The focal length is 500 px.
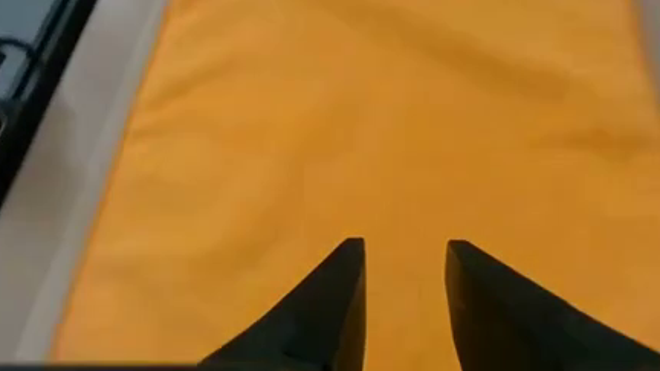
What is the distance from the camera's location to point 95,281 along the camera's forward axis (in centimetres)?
26.2

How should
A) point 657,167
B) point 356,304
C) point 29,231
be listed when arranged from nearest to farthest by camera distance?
point 356,304 → point 657,167 → point 29,231

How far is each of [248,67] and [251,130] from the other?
4.6 centimetres

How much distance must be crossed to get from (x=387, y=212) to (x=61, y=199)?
18.5cm

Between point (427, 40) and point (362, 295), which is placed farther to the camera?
point (427, 40)

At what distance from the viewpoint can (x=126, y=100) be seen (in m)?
0.314

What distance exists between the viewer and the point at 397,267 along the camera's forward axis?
0.231 meters

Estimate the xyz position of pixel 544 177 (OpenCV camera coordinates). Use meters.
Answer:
(0.105, -0.004, 0.235)

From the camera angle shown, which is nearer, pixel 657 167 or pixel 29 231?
pixel 657 167

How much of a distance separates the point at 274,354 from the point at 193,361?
19.1 centimetres

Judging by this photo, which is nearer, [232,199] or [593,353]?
[593,353]

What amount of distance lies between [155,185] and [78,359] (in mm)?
94

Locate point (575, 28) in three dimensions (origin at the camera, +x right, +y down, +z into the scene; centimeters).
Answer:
(13.8, -8.9, 26.9)

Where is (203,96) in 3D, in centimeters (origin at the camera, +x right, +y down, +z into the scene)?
(-7.4, -5.3, 30.2)

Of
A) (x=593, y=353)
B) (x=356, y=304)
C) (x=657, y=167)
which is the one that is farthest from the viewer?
(x=657, y=167)

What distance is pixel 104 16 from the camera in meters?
0.353

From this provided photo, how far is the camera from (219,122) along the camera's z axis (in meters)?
0.291

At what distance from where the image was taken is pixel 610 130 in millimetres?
238

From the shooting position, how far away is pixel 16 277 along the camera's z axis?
27.3 centimetres

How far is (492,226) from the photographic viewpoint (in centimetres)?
23.0

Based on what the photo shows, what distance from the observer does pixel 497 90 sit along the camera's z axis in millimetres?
262

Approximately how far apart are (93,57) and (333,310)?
323mm

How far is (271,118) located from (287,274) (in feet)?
0.304
